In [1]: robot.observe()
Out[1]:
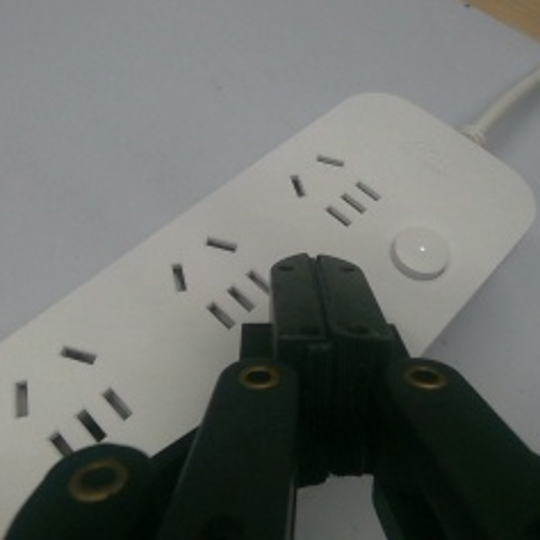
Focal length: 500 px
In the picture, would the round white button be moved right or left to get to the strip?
left

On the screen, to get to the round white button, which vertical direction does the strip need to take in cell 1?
up

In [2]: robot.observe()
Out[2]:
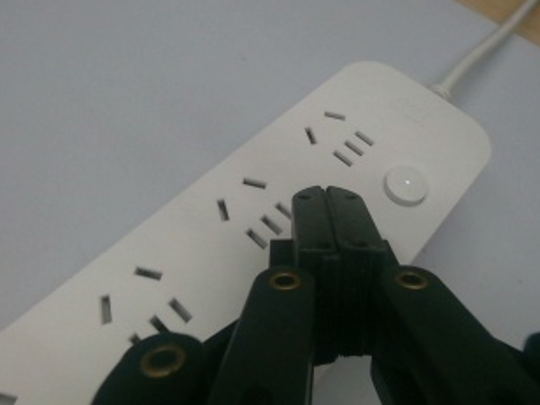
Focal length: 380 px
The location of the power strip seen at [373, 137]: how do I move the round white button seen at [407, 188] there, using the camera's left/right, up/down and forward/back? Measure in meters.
left 0.008 / up 0.019 / forward 0.012

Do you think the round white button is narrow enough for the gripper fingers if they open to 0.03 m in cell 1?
yes

